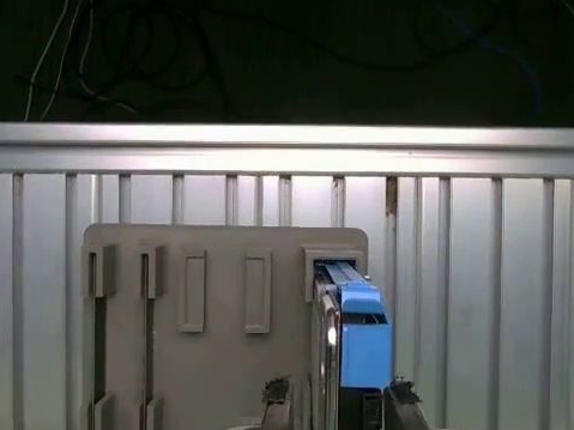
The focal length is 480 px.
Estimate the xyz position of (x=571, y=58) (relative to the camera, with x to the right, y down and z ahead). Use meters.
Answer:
(0.709, -0.392, 1.152)

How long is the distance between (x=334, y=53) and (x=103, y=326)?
0.984m

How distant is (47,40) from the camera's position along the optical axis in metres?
1.205

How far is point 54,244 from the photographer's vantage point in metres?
0.355

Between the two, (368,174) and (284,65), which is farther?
(284,65)

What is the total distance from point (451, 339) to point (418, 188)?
116 mm

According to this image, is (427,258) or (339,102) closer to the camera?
(427,258)

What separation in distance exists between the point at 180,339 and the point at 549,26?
4.010ft

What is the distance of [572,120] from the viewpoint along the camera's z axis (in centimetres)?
115.6

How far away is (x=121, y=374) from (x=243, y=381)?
8.9cm

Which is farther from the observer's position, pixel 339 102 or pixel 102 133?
pixel 339 102

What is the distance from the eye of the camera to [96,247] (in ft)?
1.066

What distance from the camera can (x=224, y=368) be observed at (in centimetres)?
34.6

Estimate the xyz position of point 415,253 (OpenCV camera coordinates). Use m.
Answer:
(0.096, 0.029, 0.353)

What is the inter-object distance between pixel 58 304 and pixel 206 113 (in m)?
0.888

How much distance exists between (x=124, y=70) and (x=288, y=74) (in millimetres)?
413

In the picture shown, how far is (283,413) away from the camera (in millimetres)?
127

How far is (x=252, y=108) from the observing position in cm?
117.7

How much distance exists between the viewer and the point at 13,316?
1.167ft

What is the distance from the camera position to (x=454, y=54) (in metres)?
1.158

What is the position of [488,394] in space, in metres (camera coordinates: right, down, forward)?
(0.152, 0.136, 0.352)
